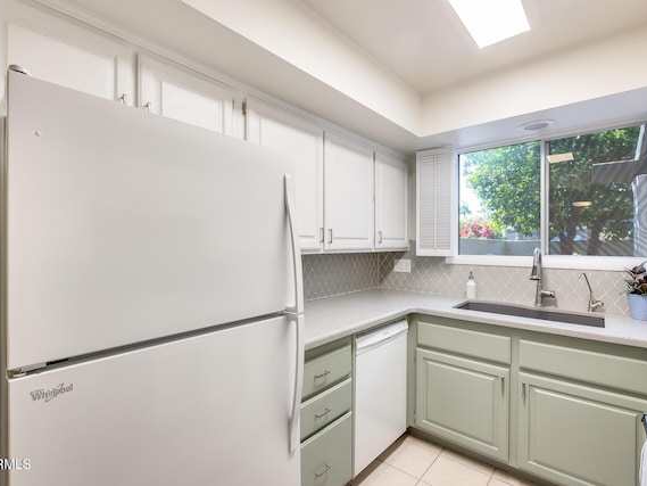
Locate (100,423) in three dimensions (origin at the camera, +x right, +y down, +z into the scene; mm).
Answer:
(-475, 385, 682)

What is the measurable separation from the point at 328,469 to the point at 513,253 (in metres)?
1.97

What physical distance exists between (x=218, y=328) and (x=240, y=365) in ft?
0.43

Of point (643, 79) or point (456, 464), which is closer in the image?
point (643, 79)

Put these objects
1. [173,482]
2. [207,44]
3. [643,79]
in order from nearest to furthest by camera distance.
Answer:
[173,482] → [207,44] → [643,79]

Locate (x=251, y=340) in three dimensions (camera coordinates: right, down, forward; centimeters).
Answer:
(-22, 29, 97)

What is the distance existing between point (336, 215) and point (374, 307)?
649 mm

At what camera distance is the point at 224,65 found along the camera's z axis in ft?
4.69

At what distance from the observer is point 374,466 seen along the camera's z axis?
78.1 inches

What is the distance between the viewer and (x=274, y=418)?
1.04 metres

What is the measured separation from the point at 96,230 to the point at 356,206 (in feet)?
5.83

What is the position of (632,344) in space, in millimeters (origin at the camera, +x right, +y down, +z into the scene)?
(1404, 460, 1532)

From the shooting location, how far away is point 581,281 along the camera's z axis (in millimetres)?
2190

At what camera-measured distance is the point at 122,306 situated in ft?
2.35

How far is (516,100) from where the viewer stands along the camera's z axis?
6.47 ft

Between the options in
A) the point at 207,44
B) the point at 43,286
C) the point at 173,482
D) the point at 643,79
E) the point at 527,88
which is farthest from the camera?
the point at 527,88

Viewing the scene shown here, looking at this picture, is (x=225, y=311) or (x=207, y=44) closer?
(x=225, y=311)

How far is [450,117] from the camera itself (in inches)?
88.2

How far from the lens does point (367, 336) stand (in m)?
1.82

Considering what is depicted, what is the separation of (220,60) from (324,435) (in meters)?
1.75

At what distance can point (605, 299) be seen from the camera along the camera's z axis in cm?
210

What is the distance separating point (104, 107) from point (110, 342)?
513 millimetres
